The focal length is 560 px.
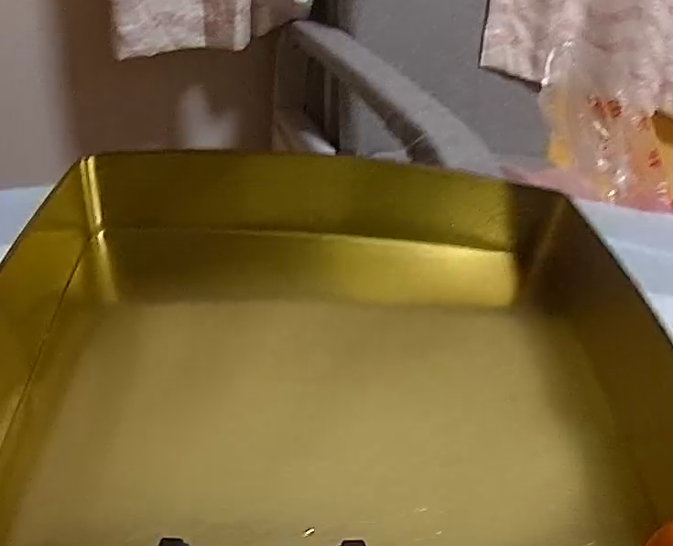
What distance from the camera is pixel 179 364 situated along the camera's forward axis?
23.2 cm

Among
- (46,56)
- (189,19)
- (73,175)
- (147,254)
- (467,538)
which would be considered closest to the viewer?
(467,538)

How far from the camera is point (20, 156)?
1045mm

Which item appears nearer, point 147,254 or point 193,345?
point 193,345

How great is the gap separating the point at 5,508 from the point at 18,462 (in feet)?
0.069

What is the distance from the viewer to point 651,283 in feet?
1.158

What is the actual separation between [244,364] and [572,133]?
2.029 ft

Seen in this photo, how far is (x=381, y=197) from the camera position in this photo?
312 millimetres

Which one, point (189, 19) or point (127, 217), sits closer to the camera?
point (127, 217)

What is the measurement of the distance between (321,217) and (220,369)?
0.386 ft

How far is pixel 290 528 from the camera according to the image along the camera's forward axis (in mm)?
177

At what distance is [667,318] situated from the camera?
324 millimetres

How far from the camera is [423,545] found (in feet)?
0.584

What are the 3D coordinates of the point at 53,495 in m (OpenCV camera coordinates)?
(-0.102, 0.078, 0.172)

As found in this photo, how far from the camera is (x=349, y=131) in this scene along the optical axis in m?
0.902

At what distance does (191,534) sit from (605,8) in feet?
3.406

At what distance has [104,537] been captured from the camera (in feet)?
0.534

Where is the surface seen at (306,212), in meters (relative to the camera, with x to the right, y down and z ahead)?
(-0.016, -0.034, 0.314)

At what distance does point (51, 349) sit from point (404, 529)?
6.78 inches

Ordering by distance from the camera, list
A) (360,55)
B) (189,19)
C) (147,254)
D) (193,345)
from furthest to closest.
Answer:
1. (189,19)
2. (360,55)
3. (147,254)
4. (193,345)

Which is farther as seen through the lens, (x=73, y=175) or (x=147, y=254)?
(x=147, y=254)

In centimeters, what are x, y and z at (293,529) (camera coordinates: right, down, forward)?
(-1.4, 8.7, 17.7)

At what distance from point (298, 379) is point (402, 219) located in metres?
0.126
